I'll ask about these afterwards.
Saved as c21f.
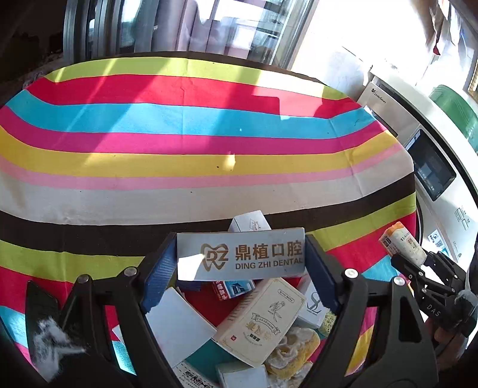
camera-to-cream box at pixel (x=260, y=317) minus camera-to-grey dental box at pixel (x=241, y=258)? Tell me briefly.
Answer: By about 2.8 cm.
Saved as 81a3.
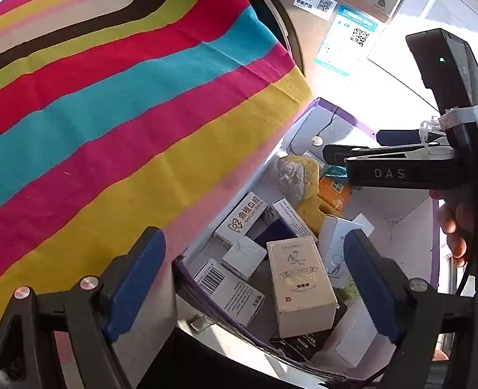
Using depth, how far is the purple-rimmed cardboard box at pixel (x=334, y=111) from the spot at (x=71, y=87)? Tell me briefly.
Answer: Around 33.0 cm.
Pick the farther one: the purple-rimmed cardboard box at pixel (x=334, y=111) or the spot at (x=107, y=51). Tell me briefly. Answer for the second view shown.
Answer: The purple-rimmed cardboard box at pixel (x=334, y=111), it's more distant.
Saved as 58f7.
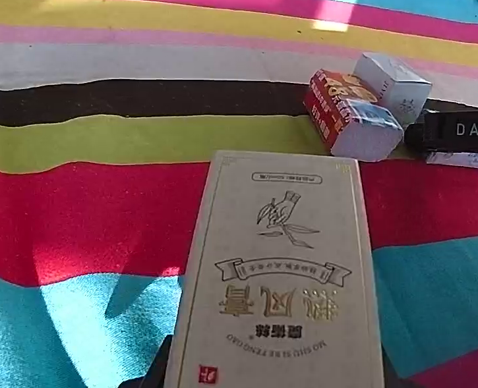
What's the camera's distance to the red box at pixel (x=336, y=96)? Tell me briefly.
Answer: Maybe 22.5 cm.
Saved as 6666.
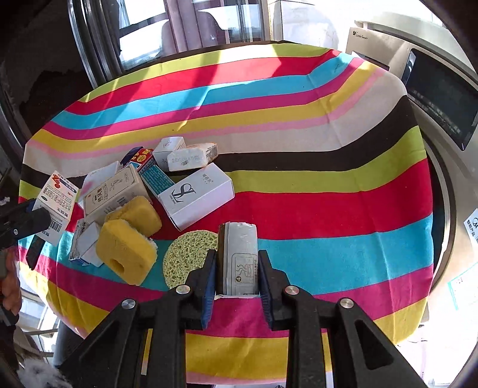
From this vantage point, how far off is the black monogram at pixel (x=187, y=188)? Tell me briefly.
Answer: Around 20.7 cm.
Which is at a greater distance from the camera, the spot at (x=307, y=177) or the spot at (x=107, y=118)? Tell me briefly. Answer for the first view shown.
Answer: The spot at (x=307, y=177) is further away.
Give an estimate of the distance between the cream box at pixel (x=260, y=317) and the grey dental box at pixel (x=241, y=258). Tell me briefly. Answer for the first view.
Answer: The distance is about 7.6 cm.
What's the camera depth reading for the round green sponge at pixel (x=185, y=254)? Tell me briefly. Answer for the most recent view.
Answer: It's 17.9 cm away.
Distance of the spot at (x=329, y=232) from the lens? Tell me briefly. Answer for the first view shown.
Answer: Close to 27.3 cm.
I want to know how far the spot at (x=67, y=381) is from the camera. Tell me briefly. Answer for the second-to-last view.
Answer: Depth: 11.9 cm.
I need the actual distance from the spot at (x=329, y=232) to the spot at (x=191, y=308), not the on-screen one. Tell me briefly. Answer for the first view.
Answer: I'd say 23.8 cm.
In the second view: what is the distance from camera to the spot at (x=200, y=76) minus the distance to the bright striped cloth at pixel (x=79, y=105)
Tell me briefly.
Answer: by 6.6 cm
